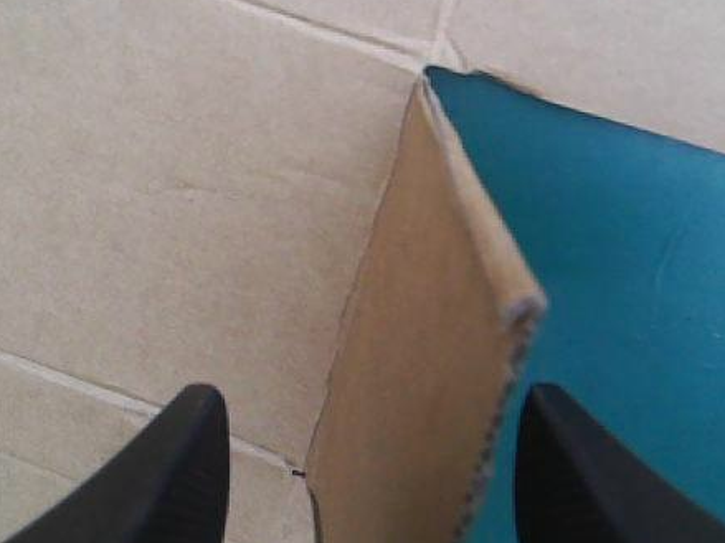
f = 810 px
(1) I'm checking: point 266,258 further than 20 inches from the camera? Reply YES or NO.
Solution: NO
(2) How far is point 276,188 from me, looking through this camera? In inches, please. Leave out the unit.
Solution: 6.8
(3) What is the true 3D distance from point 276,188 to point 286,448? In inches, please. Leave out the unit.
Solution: 2.5
